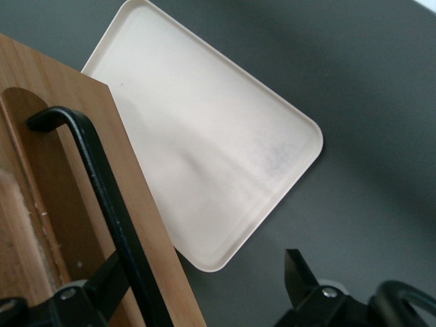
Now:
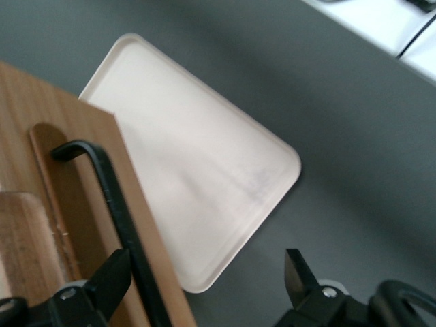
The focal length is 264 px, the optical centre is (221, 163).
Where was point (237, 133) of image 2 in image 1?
[254, 104]
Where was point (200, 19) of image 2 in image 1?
out of view
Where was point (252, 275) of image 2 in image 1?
[267, 255]
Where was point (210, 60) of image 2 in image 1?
[225, 24]
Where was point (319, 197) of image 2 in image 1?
[343, 174]
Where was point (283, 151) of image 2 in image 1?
[305, 124]
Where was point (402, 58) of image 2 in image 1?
out of view
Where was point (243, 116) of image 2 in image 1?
[261, 85]
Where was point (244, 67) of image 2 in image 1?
[262, 30]
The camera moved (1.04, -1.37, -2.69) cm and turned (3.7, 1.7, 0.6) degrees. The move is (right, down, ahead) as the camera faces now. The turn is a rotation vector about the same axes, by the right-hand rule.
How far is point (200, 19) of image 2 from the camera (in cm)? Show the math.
Same point in image 1: out of view, so can't triangulate
Estimated depth ≈ 42.9 cm
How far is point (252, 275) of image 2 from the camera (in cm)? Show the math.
Same point in image 1: (267, 255)
Lens distortion: small
With the camera's turn undone = (267, 255) rotated by (-3.7, -1.7, -0.6) degrees = (261, 274)
Shift in x = 261 - 252 = 9 px, too small to triangulate
Estimated depth ≈ 39.2 cm
